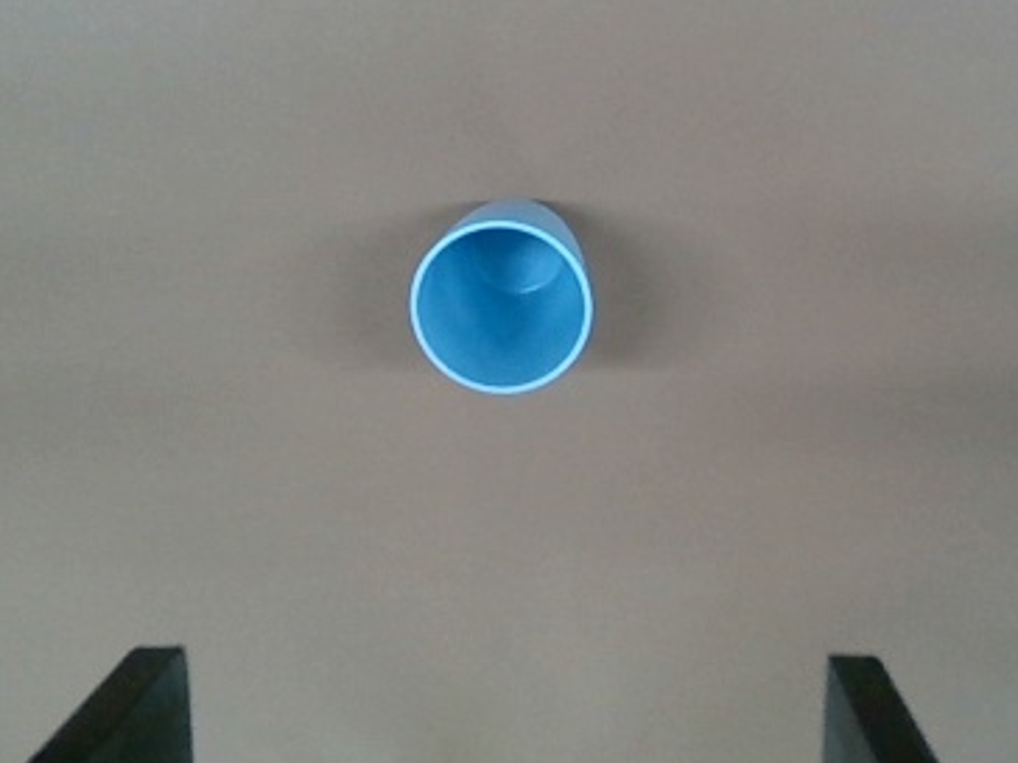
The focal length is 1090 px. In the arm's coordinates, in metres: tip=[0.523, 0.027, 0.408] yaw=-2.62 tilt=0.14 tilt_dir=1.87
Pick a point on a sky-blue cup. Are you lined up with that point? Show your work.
Sky-blue cup: pixel (504, 297)
Spot straight below the gripper: (584, 199)
Gap right in the picture ≈ -0.042 m
Gap up in the picture ≈ -0.052 m
Picture right, in the arm's axes = (cos(yaw), sin(yaw)) = (cos(-2.62), sin(-2.62)) = (-0.867, -0.498)
Picture up, in the arm's axes = (-sin(yaw), cos(yaw)) = (0.498, -0.867)
Move = gap right × picture right + gap up × picture up = -0.042 × (-0.867, -0.498) + (-0.052) × (0.498, -0.867) = (0.011, 0.066) m
New position = tip + move = (0.523, 0.027) + (0.011, 0.066) = (0.534, 0.093) m
Length of the move = √(0.011² + 0.066²) = 0.067 m
Lined up (within 0.02 m)? 0.067 ≥ 0.02, so no
